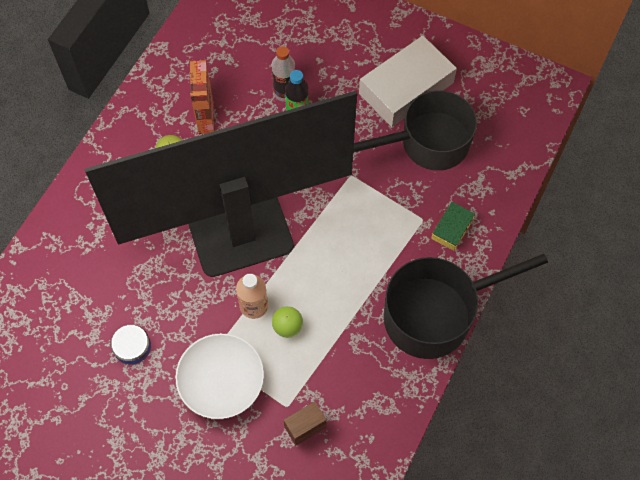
Subtracting the depth of the bottle at (x=281, y=71) from that of the spot at (x=635, y=228) gives 1.01 meters.
Straight-line distance, the can at (x=130, y=344) to the bowl at (x=219, y=376): 0.21 meters.
From the lens, the can at (x=130, y=344) is about 2.16 meters away.
Measured from the camera, the farther of the spot at (x=427, y=434) and the spot at (x=435, y=105) is the spot at (x=427, y=434).
In the comparison between the bowl at (x=219, y=376) and the spot at (x=533, y=285), the closer to the camera is the bowl at (x=219, y=376).
Straight-line distance, the monitor at (x=229, y=182) to the bottle at (x=281, y=71): 0.42 meters.
As far as I can tell, the spot at (x=233, y=220) is 2.16 meters from the camera.
